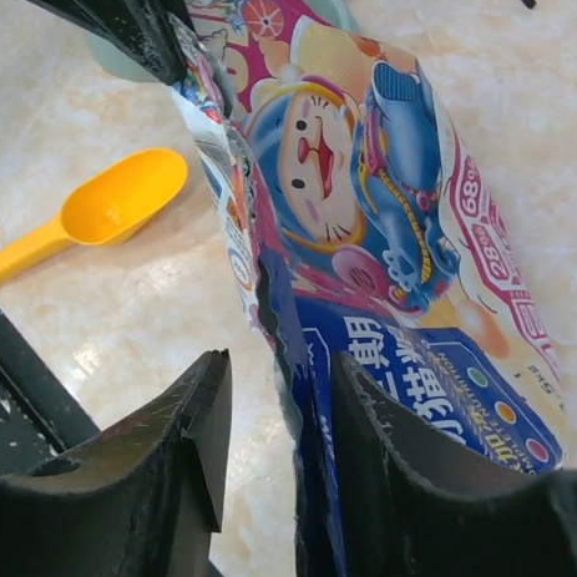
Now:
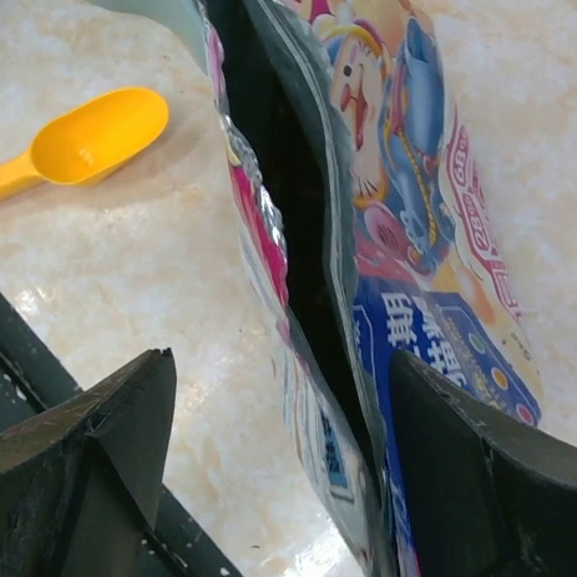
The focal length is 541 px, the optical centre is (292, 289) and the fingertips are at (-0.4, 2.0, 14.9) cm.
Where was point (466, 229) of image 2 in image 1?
[477, 261]
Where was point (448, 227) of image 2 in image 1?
[449, 261]
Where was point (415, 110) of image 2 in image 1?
[399, 149]
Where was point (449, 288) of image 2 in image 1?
[445, 323]
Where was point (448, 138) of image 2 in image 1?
[448, 172]
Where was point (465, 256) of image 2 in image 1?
[473, 288]
